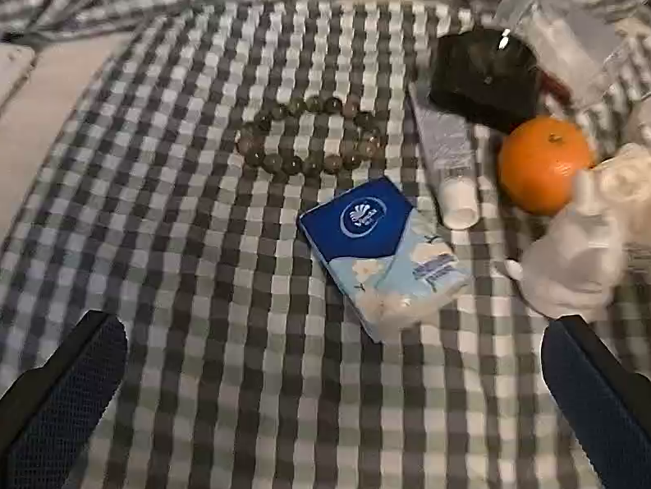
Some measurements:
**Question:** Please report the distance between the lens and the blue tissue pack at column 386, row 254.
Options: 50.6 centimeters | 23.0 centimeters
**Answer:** 23.0 centimeters

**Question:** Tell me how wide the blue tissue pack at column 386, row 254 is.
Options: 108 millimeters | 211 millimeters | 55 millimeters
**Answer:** 55 millimeters

